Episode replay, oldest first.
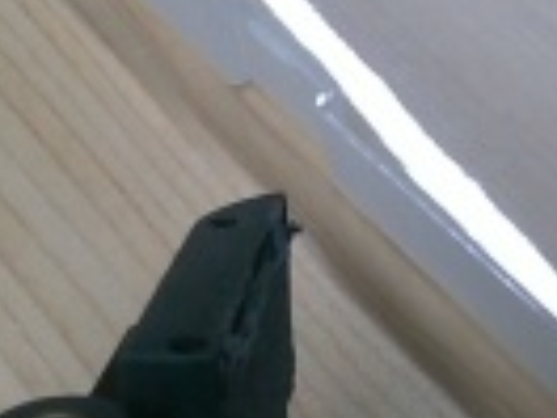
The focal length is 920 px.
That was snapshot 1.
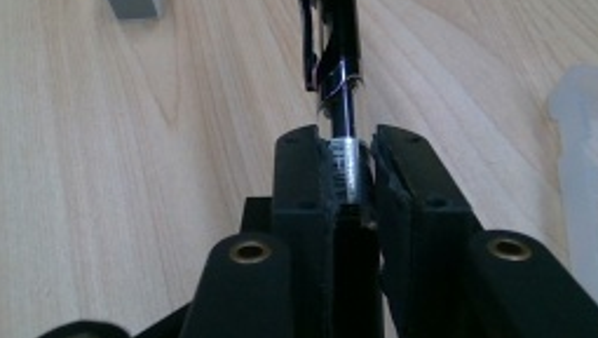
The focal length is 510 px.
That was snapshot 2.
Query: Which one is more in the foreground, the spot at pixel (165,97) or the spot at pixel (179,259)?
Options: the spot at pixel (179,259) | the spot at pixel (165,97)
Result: the spot at pixel (179,259)
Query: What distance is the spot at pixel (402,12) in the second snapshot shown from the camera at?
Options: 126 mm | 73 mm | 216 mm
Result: 216 mm
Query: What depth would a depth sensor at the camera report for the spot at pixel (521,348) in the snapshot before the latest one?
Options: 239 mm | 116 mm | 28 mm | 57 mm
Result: 116 mm
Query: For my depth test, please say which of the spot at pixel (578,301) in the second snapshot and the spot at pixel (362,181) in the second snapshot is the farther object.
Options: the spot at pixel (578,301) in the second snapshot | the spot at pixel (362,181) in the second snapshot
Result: the spot at pixel (362,181) in the second snapshot
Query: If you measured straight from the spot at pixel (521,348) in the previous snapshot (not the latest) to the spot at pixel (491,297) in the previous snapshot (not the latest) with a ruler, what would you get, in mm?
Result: 8 mm
